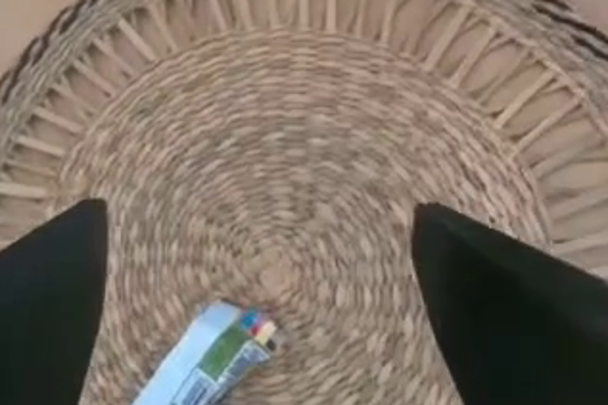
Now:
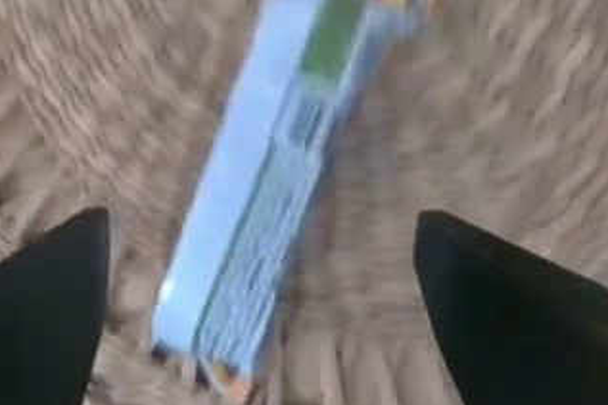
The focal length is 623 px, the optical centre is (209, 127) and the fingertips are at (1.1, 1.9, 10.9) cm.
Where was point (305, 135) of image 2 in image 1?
[191, 404]
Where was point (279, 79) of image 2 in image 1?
[186, 367]
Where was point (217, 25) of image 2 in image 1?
[163, 321]
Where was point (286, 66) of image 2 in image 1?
[193, 360]
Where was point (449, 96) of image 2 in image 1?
[280, 404]
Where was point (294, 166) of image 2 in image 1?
out of view
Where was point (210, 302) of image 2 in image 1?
out of view
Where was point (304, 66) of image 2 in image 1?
[202, 363]
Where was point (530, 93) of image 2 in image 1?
out of view
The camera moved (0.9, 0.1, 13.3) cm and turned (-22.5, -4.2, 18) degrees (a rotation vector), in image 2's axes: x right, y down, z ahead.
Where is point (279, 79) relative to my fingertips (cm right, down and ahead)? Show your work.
In image 1: (186, 367)
Lens distortion: small
Without the rotation = (186, 367) rotated by (22.5, 4.2, -18) degrees = (265, 104)
Parallax in y = 104 − 79 = 25 px
Pixels from centre = 104 − 127 = -23 px
Depth = (focal length × move down − pixels from centre × move ahead) ÷ parallax = (623 × 0.1 − (-23) × 13.3) ÷ 25 = (62.3 − (-305.9)) ÷ 25 = 368.2 ÷ 25 = 14.7 cm
Right of the camera = (x − centre x) × depth ÷ focal length = (279 − 209) × 14.7 ÷ 623 = 1.7 cm
Down from the camera = (y − centre y) × depth ÷ focal length = (79 − 127) × 14.7 ÷ 623 = -1.1 cm
From the fingertips = (right, down, depth) − fingertips = (1.7, -1.1, 14.7) − (1.1, 1.9, 10.9) = (0.6, -3.0, 3.8) cm
Between the fingers? no
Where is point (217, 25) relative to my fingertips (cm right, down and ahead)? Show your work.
In image 1: (163, 321)
Lens distortion: small
Without the rotation = (163, 321) rotated by (22.5, 4.2, -18) degrees = (232, 71)
Parallax in y = 71 − 25 = 46 px
Pixels from centre = 71 − 127 = -56 px
Depth = (focal length × move down − pixels from centre × move ahead) ÷ parallax = (623 × 0.1 − (-56) × 13.3) ÷ 46 = (62.3 − (-744.8)) ÷ 46 = 807.1 ÷ 46 = 17.5 cm
Right of the camera = (x − centre x) × depth ÷ focal length = (217 − 209) × 17.5 ÷ 623 = 0.2 cm
Down from the camera = (y − centre y) × depth ÷ focal length = (25 − 127) × 17.5 ÷ 623 = -2.9 cm
From the fingertips = (right, down, depth) − fingertips = (0.2, -2.9, 17.5) − (1.1, 1.9, 10.9) = (-0.9, -4.8, 6.6) cm
Between the fingers? no
